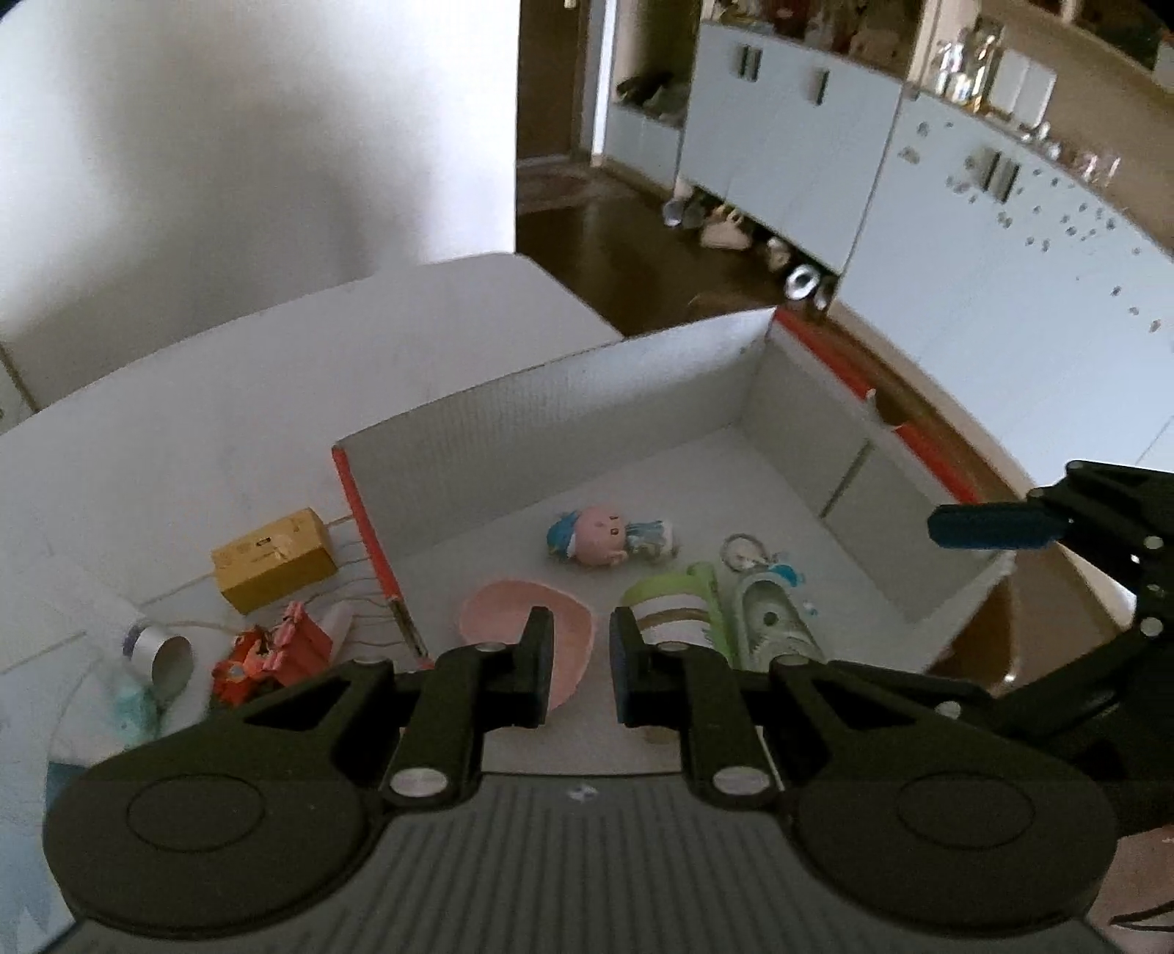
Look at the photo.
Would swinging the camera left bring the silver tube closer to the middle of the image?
yes

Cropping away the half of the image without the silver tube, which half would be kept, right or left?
left

